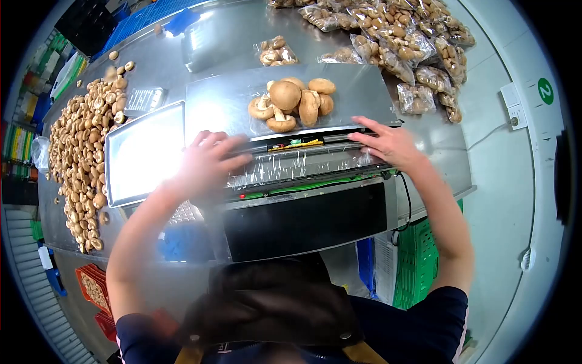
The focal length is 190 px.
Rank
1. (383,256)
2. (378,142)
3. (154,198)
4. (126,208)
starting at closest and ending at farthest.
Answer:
(154,198) < (378,142) < (126,208) < (383,256)

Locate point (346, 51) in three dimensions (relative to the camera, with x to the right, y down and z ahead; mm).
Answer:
(212, -433, 507)

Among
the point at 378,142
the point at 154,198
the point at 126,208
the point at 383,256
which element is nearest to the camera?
the point at 154,198

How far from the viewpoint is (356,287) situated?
1250 millimetres

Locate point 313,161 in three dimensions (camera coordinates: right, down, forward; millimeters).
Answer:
(57, -32, 359)

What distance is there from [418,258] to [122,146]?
1.151 m

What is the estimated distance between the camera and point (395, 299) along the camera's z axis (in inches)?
27.76

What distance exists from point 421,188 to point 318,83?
0.285m

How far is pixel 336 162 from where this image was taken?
36.1 centimetres

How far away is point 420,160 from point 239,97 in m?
0.387

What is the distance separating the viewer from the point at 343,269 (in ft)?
4.075

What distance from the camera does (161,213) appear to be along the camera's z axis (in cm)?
25.7

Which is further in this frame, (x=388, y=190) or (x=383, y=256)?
(x=383, y=256)

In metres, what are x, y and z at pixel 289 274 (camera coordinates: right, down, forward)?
(0.011, 0.207, 0.363)

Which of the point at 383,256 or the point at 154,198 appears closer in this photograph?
the point at 154,198

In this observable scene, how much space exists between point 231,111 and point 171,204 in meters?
0.218

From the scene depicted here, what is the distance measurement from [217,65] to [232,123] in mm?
367

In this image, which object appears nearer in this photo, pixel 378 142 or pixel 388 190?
pixel 378 142

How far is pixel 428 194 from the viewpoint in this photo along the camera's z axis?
274 millimetres

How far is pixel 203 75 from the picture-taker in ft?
1.765

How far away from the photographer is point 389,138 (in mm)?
304

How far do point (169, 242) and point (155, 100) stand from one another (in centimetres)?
47.3

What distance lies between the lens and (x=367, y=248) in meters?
1.056
